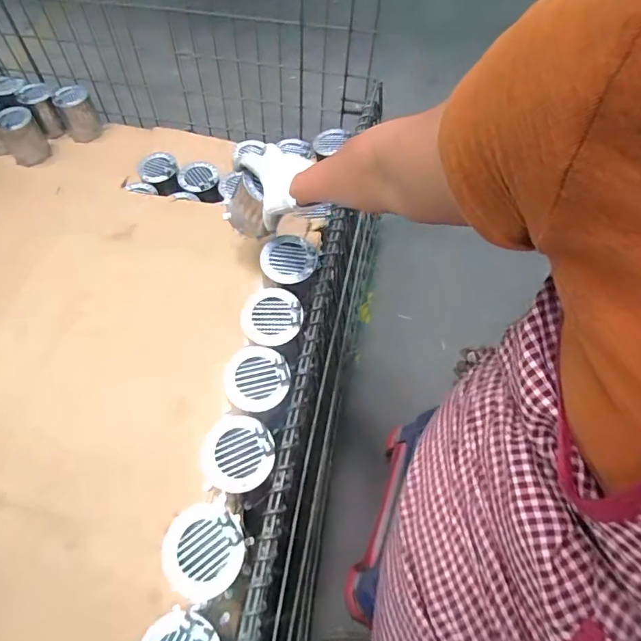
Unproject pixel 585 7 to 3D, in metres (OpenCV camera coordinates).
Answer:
(0.095, -0.112, 0.160)

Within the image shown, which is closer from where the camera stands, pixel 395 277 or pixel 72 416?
pixel 72 416

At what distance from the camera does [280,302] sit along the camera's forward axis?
2.213 feet

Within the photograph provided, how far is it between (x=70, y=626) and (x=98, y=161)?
37.15 inches

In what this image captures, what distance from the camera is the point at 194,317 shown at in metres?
0.784

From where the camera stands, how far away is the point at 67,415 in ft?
2.296

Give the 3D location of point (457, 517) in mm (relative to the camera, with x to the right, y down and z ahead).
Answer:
(100, 142, 378)

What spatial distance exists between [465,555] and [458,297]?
0.903 metres

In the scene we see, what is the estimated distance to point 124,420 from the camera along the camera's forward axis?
0.720 m

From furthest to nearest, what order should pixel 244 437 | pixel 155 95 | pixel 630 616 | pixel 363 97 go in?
pixel 155 95, pixel 363 97, pixel 244 437, pixel 630 616

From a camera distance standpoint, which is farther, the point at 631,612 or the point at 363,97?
the point at 363,97

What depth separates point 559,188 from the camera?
0.586 ft

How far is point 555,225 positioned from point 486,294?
41.41 inches

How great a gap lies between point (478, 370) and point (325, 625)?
0.748 meters

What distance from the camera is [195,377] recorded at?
2.504 feet

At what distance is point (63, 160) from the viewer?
107.2 centimetres

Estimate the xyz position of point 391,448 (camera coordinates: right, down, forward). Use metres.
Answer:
(0.144, 0.256, 1.024)

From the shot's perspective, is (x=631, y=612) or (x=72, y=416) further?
(x=72, y=416)

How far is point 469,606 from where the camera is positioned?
367 mm

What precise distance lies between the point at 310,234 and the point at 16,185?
726 mm

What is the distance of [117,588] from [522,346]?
23.43 inches

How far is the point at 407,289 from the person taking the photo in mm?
1239

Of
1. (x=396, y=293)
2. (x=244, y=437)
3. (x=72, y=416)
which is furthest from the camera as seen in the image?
(x=396, y=293)
